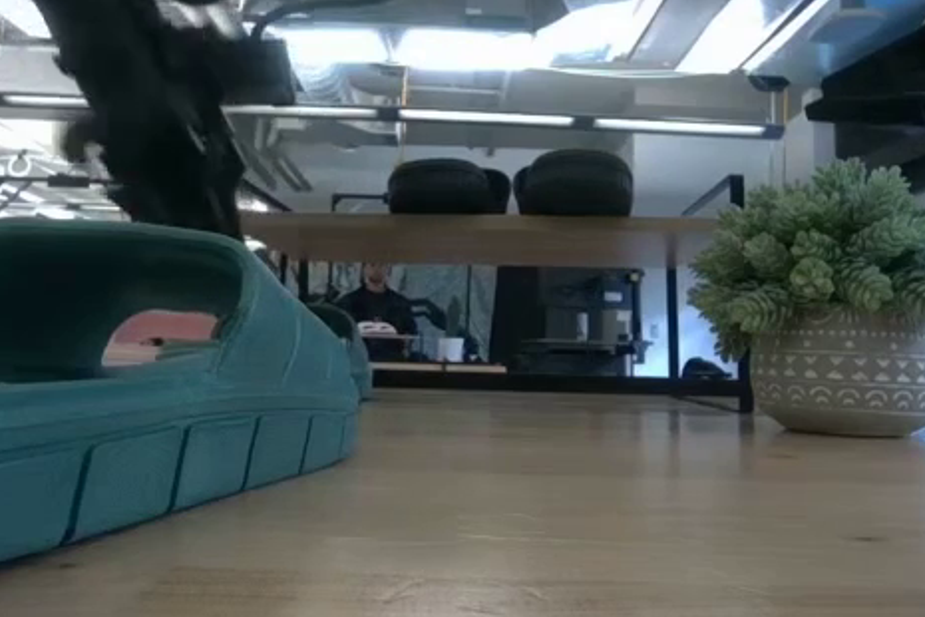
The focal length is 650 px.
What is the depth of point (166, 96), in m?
0.281
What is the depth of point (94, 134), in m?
0.277
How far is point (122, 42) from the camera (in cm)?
33.5
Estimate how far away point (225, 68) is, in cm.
34.8
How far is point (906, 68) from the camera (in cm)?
37.6
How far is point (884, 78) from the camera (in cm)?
38.1
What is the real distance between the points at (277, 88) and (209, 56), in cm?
3.8
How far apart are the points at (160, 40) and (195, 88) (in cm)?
3.1
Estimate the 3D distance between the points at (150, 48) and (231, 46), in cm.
4.1
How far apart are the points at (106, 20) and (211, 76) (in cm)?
5.6
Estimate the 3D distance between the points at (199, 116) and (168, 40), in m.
0.083
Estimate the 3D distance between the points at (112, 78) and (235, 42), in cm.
6.5
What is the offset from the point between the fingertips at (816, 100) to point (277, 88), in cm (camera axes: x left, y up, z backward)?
33.4, -1.4, 7.1
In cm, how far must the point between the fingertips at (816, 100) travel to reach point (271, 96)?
34.8
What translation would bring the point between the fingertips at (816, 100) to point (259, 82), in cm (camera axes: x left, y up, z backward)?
34.4, -1.2, 7.4
